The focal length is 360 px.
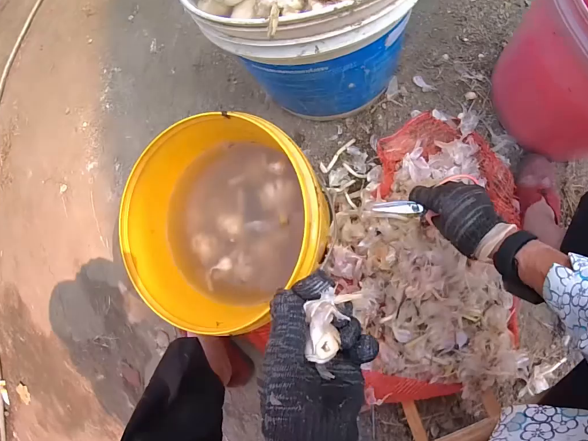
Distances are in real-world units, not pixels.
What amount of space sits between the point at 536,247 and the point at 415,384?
31.8cm

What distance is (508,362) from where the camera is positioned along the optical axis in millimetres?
470

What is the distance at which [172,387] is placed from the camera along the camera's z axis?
394 millimetres

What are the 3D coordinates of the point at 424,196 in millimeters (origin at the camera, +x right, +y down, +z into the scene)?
(162, -33, 422)

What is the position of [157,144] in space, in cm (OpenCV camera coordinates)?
(-18.0, -9.9, 42.5)

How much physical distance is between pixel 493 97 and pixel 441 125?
119 mm

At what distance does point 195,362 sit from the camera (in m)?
0.44

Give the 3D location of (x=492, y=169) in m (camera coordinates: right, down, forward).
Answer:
(0.343, -0.100, 0.552)

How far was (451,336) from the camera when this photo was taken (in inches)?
20.55

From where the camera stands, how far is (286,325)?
0.24 metres

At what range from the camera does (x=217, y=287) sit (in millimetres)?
520

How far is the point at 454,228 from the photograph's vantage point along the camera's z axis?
39.5cm

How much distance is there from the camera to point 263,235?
50.9cm

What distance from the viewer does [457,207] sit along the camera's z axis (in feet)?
1.28

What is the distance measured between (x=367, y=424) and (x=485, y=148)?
1.854 ft

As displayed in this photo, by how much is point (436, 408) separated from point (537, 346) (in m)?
0.23
